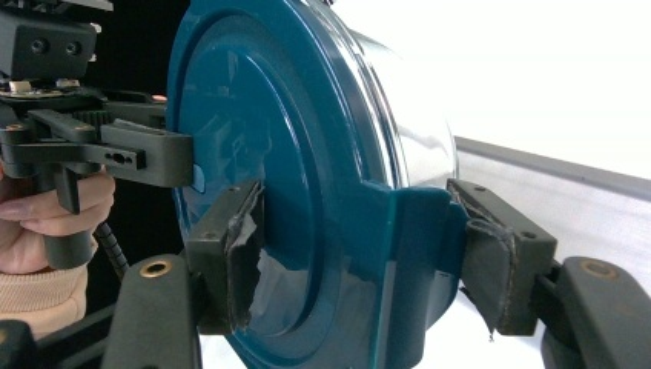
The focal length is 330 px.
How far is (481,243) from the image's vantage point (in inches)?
3.00

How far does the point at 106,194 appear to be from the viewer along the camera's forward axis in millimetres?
210

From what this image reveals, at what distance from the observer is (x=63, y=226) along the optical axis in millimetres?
195

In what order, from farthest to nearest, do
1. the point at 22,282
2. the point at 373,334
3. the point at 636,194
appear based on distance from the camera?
the point at 636,194, the point at 22,282, the point at 373,334

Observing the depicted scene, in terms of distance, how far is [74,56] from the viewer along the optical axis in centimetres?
19.1

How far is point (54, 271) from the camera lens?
9.04 inches

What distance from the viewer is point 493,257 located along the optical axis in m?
0.072

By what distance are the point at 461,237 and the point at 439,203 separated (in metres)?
0.019

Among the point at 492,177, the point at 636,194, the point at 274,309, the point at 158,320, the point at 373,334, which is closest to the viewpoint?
the point at 158,320

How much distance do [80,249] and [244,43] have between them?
0.194 m

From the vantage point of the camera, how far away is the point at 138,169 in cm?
16.4

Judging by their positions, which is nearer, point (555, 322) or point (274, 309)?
point (555, 322)

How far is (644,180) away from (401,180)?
1.132 ft

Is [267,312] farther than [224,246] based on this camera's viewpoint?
Yes

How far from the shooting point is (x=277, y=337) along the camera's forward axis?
0.116m

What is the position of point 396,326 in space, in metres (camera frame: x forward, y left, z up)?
(0.071, -0.016, -0.030)

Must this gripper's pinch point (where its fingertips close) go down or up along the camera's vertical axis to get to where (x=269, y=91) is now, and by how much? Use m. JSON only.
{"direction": "up", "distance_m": 0.034}

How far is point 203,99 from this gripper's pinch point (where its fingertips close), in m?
0.080

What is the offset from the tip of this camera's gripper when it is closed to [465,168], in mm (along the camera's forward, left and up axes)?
(277, -157, 28)

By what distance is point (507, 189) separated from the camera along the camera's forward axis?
350mm

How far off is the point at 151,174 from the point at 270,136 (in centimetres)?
10.2

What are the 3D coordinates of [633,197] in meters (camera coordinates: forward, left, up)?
(0.290, -0.271, -0.011)

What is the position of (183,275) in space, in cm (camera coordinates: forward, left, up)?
(6.1, 2.6, -1.7)

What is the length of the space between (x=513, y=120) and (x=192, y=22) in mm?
388

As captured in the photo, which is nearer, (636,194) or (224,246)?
(224,246)

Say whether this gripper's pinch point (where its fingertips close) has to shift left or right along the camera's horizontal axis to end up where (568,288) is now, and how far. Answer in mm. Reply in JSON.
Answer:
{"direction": "right", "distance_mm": 35}

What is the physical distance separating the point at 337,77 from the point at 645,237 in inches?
13.11
